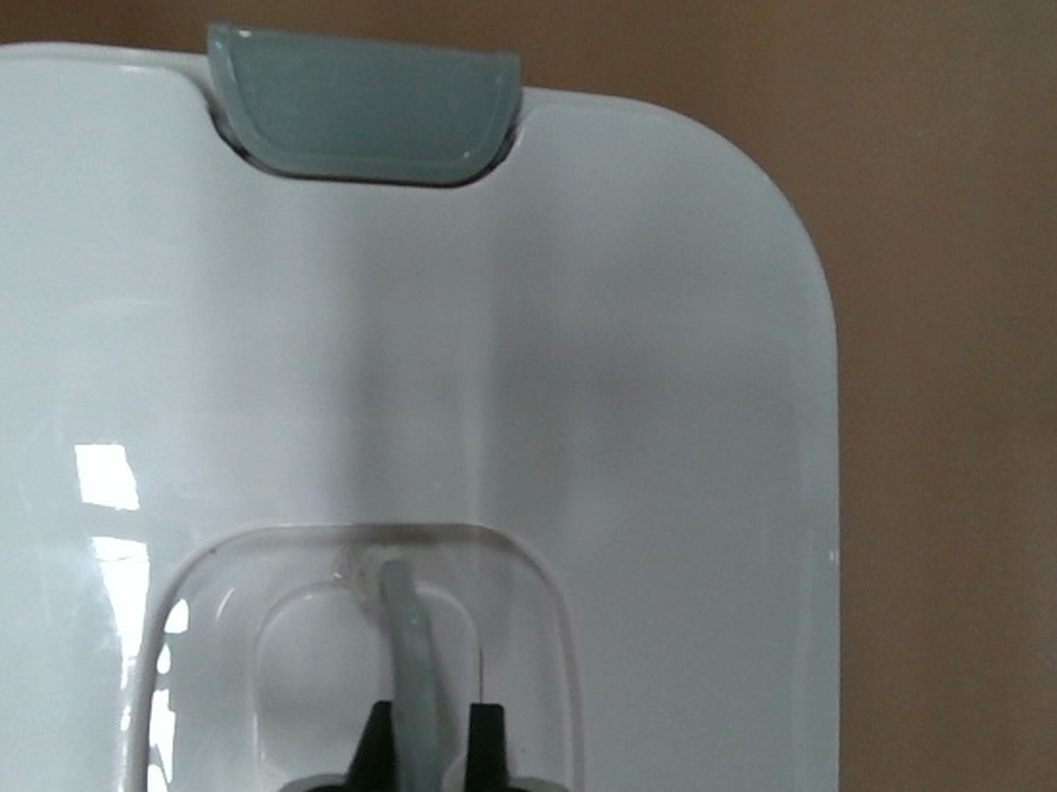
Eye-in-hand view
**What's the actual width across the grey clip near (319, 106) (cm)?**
That'd be about 3.1 centimetres.

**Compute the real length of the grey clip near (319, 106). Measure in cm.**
Estimated 6.4 centimetres.

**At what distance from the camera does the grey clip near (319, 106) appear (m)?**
About 0.163 metres.

